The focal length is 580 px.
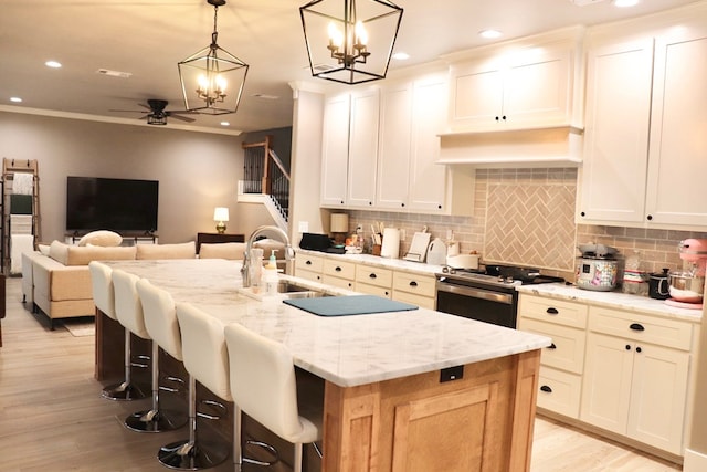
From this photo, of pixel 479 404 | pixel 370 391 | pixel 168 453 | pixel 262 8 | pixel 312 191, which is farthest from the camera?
pixel 312 191

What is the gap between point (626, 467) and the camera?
11.0ft

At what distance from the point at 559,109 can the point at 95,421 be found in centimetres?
378

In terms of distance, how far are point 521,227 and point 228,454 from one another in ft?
9.73

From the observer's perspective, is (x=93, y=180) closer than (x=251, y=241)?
No

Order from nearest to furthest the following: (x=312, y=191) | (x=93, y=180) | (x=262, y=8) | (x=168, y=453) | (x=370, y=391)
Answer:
(x=370, y=391) → (x=168, y=453) → (x=262, y=8) → (x=312, y=191) → (x=93, y=180)

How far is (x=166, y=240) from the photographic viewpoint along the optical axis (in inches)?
445

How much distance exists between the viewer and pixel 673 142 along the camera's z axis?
3.62 m

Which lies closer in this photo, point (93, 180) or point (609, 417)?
point (609, 417)

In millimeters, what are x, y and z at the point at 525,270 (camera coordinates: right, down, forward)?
(1378, 275, 4617)

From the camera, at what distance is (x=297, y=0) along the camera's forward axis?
3809 mm

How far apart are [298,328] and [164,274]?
176 cm

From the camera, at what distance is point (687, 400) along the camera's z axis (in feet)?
10.9

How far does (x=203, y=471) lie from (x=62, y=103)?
25.4ft

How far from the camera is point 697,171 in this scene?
3.52 metres

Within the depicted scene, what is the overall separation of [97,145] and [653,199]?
954cm

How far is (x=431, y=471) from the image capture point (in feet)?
7.25

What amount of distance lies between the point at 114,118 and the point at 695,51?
950cm

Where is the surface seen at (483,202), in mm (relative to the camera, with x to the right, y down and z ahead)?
(1172, -299, 5199)

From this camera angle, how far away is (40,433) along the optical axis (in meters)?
3.46

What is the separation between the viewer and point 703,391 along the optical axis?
10.5 ft

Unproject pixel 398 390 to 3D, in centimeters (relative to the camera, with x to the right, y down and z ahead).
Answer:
(16, 55, 205)

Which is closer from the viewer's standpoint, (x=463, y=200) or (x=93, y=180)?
(x=463, y=200)
